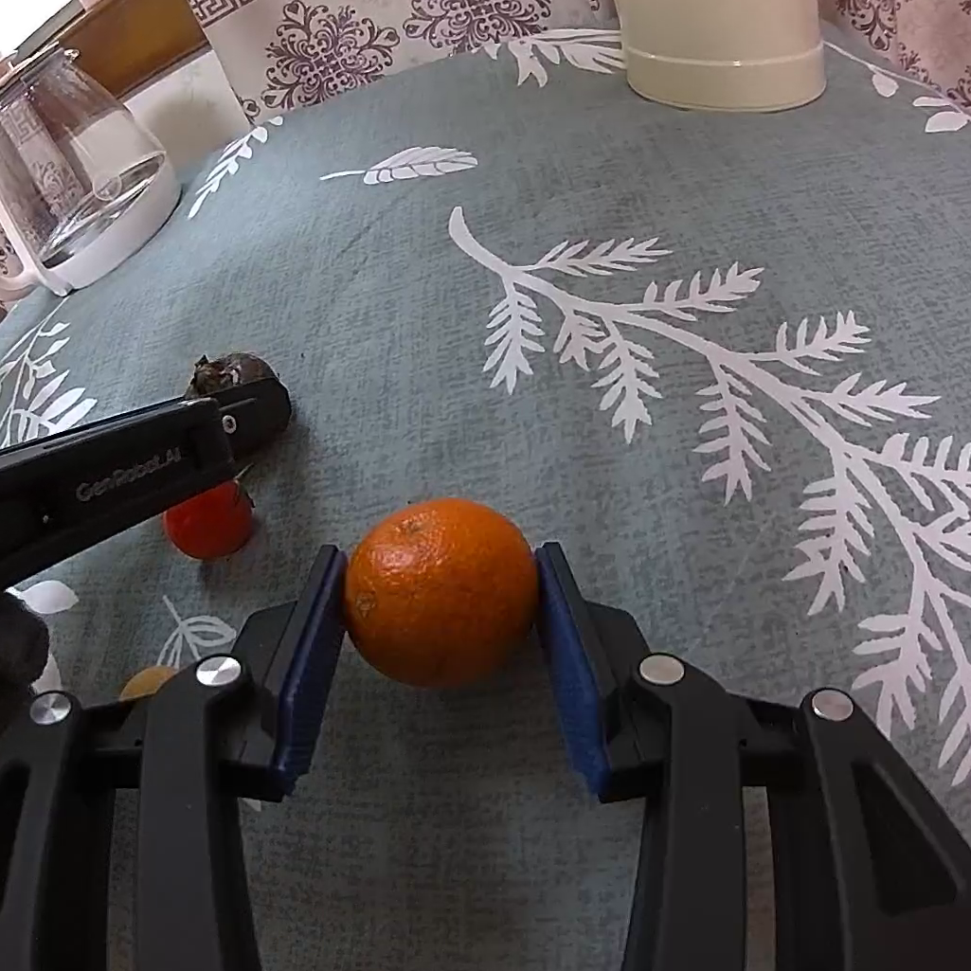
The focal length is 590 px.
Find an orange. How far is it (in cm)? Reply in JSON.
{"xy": [441, 573], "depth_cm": 10.1}
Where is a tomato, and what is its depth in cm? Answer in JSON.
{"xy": [206, 528], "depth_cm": 16.2}
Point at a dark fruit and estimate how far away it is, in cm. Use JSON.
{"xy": [228, 371], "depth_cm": 19.8}
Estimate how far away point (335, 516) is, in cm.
16.8
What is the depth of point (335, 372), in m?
0.210
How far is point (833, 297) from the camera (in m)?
0.154
